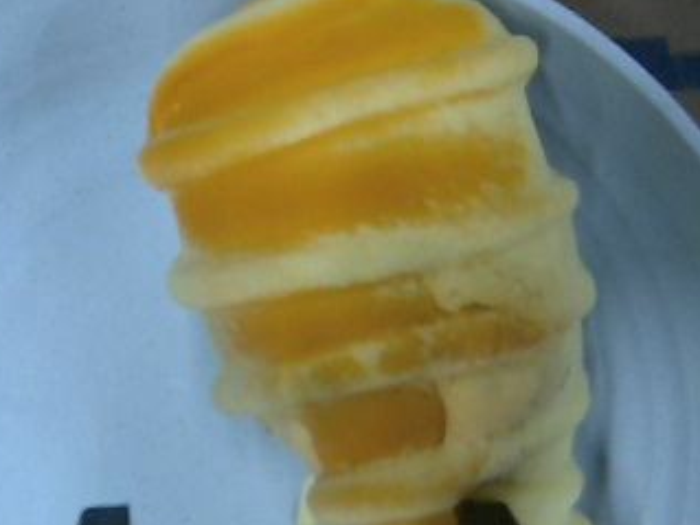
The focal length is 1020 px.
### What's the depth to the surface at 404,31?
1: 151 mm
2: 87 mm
1

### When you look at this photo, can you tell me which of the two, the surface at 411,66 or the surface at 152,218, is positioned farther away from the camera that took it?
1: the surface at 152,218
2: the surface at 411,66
1

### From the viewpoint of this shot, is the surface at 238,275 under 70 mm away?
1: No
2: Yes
1

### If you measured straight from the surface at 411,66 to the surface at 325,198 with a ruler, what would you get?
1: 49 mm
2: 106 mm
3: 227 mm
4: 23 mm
4

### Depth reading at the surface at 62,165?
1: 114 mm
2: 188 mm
2

